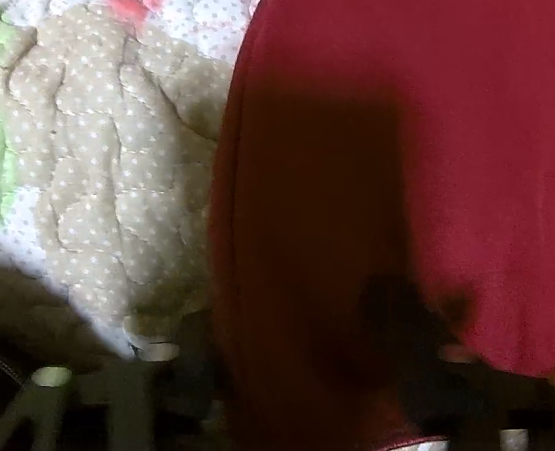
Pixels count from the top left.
Seen from the camera, the point at <544, 149> lies at a depth of 13.3 centimeters.
The distance between the lens and the point at <502, 88> is 13.4 centimeters.
The segment joining the point at <543, 360> and the point at <453, 425> has a length of 9.3 centimeters.
The point at <544, 149> and the point at <502, 88> are 3.4 centimeters apart.
The straight-line distance between the point at <236, 436> and the point at <456, 419> is 6.0 centimeters.
Judging by eye, the point at <543, 360> is 11.2 centimeters from the camera.
